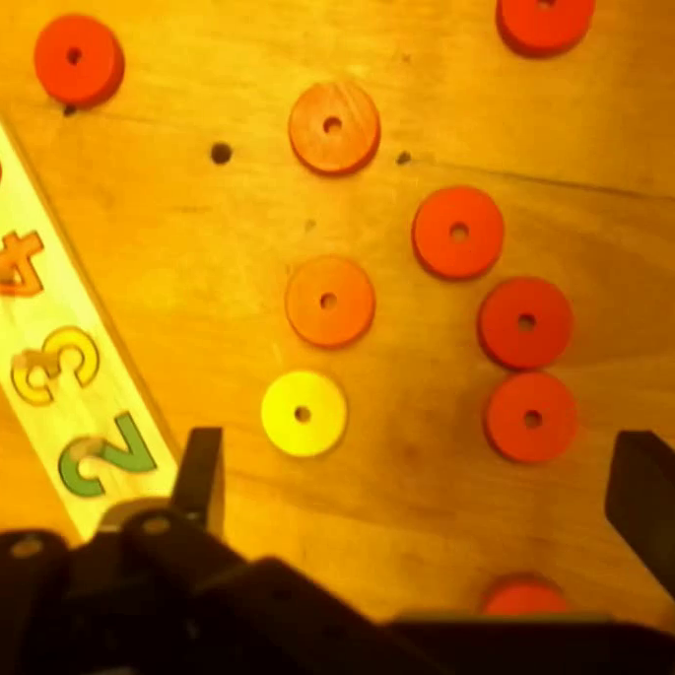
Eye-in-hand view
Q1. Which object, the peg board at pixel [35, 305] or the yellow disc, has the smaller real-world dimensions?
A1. the yellow disc

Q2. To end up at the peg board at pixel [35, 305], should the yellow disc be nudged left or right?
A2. left

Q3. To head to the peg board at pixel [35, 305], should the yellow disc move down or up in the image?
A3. up

